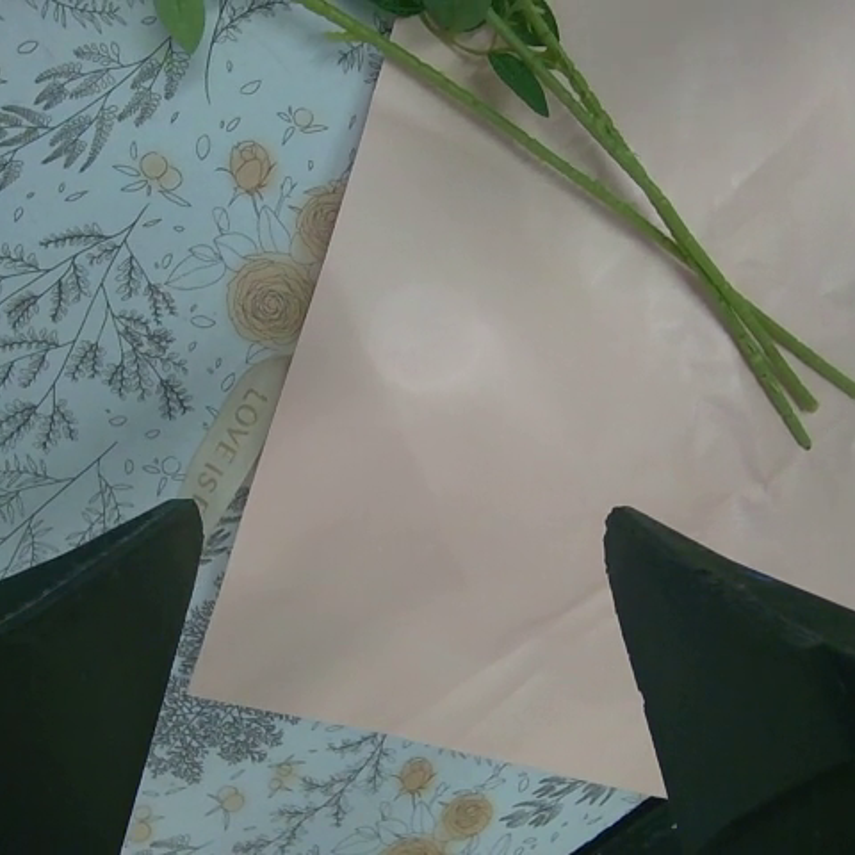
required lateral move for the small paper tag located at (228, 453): Left
